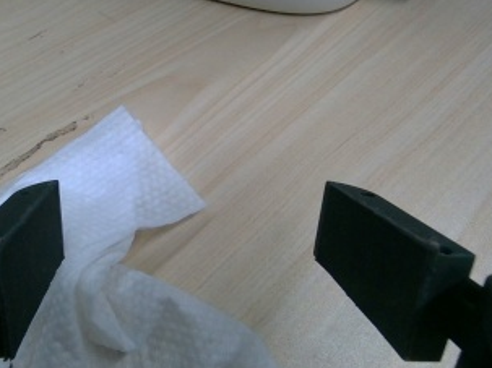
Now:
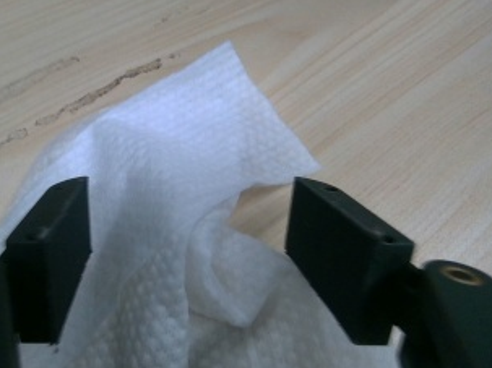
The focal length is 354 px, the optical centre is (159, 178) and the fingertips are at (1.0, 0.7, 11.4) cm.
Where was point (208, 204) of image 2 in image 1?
[95, 251]
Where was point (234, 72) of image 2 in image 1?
[130, 130]
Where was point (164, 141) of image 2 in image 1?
[70, 198]
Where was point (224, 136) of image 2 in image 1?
[122, 187]
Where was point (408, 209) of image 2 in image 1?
[286, 231]
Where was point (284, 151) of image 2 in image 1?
[175, 194]
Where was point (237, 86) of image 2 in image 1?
[135, 142]
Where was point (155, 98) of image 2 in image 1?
[64, 160]
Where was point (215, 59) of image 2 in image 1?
[112, 121]
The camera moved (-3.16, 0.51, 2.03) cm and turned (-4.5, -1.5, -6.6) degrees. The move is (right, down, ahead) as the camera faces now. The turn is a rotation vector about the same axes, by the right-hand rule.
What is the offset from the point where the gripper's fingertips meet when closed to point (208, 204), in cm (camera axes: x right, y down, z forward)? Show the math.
Same point in image 1: (95, 251)
Lens distortion: small
With the camera's turn undone = (95, 251) rotated by (4.5, 1.5, 6.6) degrees = (99, 215)
Disparity in x = 99 - 208 = -109 px
Pixels from centre = 99 - 159 = -60 px
Depth = (focal length * move right - pixels from centre * move ahead) / disparity = (354 * (-3.16) - (-60) * 2.03) / (-109) = (-1118.64 - (-121.8)) / (-109) = -996.84 / (-109) = 9.1 cm
Right of the camera = (x - centre x) * depth / focal length = (208 - 159) * 9.1 / 354 = 1.3 cm
Down from the camera = (y - centre y) * depth / focal length = (204 - 178) * 9.1 / 354 = 0.7 cm
From the fingertips = (right, down, depth) - fingertips = (1.3, 0.7, 9.1) - (1.0, 0.7, 11.4) = (0.3, 0.0, -2.3) cm
Between the fingers? yes
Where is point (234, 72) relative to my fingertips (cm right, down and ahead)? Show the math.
Same point in image 1: (130, 130)
Lens distortion: small
With the camera's turn undone = (130, 130) rotated by (4.5, 1.5, 6.6) degrees = (146, 99)
Disparity in x = 146 - 234 = -88 px
Pixels from centre = 146 - 159 = -13 px
Depth = (focal length * move right - pixels from centre * move ahead) / disparity = (354 * (-3.16) - (-13) * 2.03) / (-88) = (-1118.64 - (-26.39)) / (-88) = -1092.25 / (-88) = 12.4 cm
Right of the camera = (x - centre x) * depth / focal length = (234 - 159) * 12.4 / 354 = 2.6 cm
Down from the camera = (y - centre y) * depth / focal length = (72 - 178) * 12.4 / 354 = -3.7 cm
From the fingertips = (right, down, depth) - fingertips = (2.6, -3.7, 12.4) - (1.0, 0.7, 11.4) = (1.6, -4.4, 1.0) cm
Between the fingers? no
